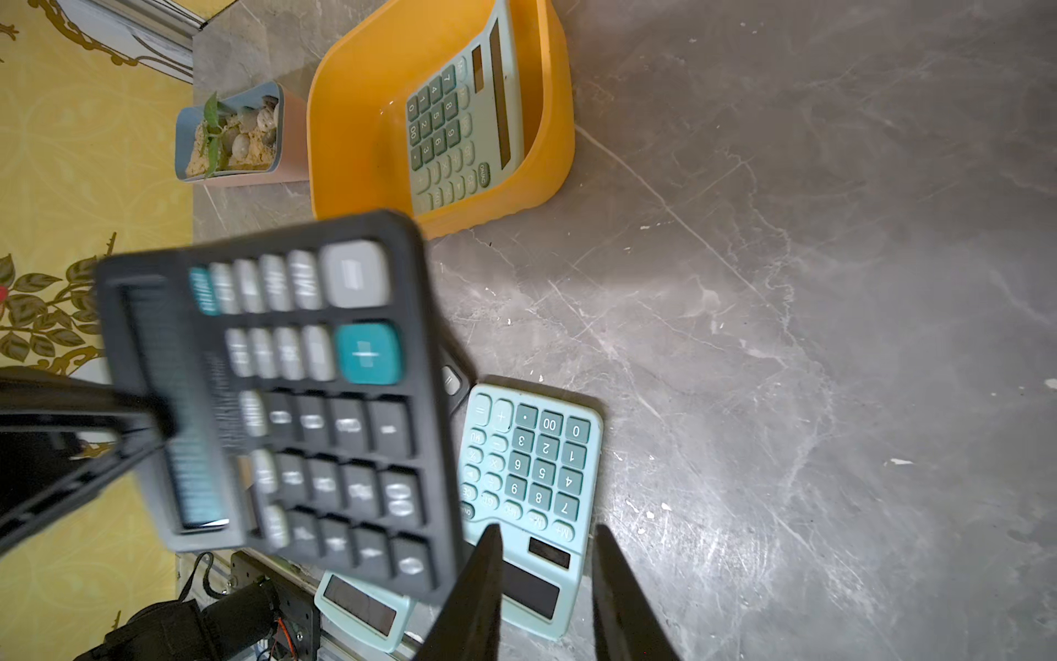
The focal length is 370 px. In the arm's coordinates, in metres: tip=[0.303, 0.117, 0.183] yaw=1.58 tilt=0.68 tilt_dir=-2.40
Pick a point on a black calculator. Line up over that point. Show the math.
Black calculator: at (273, 331)
Spot straight below the gripper: (668, 418)
Offset right in the image ≈ -0.096 m
Offset up in the image ≈ 0.052 m
Image right, in the arm's axes = (cos(yaw), sin(yaw)) = (cos(1.58), sin(1.58)) = (-0.009, 1.000)
Image up, in the arm's axes = (-sin(yaw), cos(yaw)) = (-1.000, -0.009)
Move = offset right * image right + offset up * image up = -0.096 * (-0.009, 1.000) + 0.052 * (-1.000, -0.009) = (-0.051, -0.096) m
Target = tip + move = (0.303, 0.117) + (-0.051, -0.096) = (0.252, 0.021) m
Length of the move = sqrt((-0.051)^2 + (-0.096)^2) = 0.109 m
Lined up to begin with (within 0.02 m)? 0.109 >= 0.02, so no
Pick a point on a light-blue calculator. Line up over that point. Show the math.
Light-blue calculator: at (530, 450)
Spot straight below the gripper: (668, 418)
Offset right in the image ≈ -0.098 m
Offset up in the image ≈ -0.029 m
Image right, in the arm's axes = (cos(yaw), sin(yaw)) = (cos(1.58), sin(1.58)) = (-0.009, 1.000)
Image up, in the arm's axes = (-sin(yaw), cos(yaw)) = (-1.000, -0.009)
Move = offset right * image right + offset up * image up = -0.098 * (-0.009, 1.000) + (-0.029) * (-1.000, -0.009) = (0.030, -0.098) m
Target = tip + move = (0.303, 0.117) + (0.030, -0.098) = (0.333, 0.019) m
Length of the move = sqrt(0.030^2 + (-0.098)^2) = 0.102 m
Lined up to begin with (within 0.02 m)? 0.102 >= 0.02, so no
